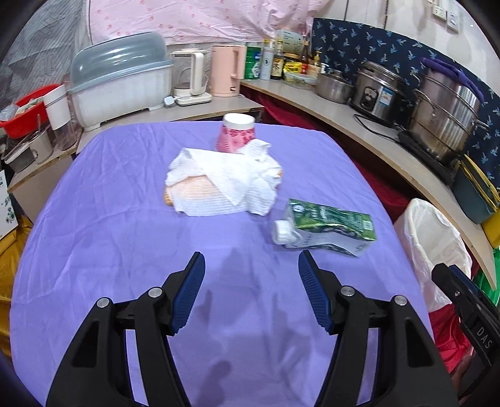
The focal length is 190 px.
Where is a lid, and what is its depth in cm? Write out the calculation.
Position in the image: (282, 234)
Edge pixels: (284, 220), (284, 244)
Size in the image = 244 - 220 = 24 px
Physical size ≈ 2.7 cm
Depth = focal length * physical size / size in the image = 190 * 2.7 / 24 = 21.4 cm
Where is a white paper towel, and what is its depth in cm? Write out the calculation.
Position in the image: (205, 182)
Edge pixels: (167, 177), (280, 177)
Size in the image = 280 - 167 = 113 px
Physical size ≈ 15.9 cm
Depth = focal length * physical size / size in the image = 190 * 15.9 / 113 = 26.7 cm
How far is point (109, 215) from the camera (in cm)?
22.4
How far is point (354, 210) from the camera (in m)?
0.305
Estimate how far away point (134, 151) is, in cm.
33.7
